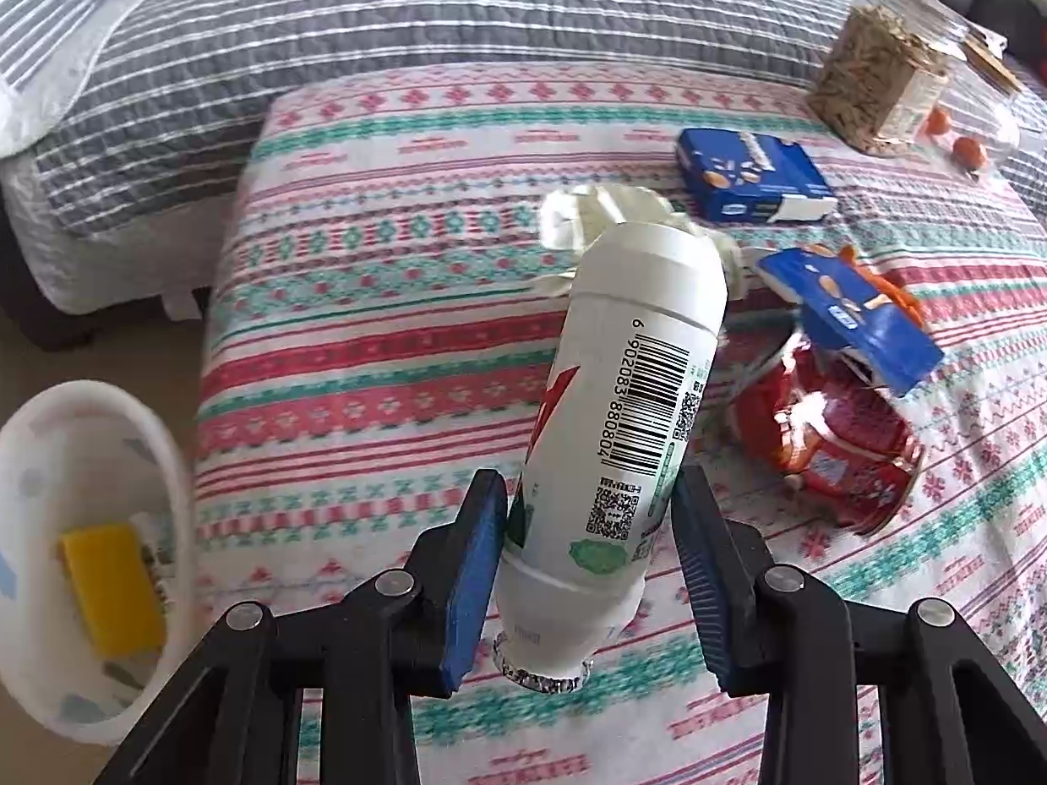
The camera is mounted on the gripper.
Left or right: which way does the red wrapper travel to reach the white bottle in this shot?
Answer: Left
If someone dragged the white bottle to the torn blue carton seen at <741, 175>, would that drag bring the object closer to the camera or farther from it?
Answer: Farther
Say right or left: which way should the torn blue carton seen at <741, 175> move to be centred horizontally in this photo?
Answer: Left
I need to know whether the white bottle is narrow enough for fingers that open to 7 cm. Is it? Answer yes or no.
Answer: Yes
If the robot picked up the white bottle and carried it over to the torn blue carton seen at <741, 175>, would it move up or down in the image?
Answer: Up
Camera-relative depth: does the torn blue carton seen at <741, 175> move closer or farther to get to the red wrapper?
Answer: Closer
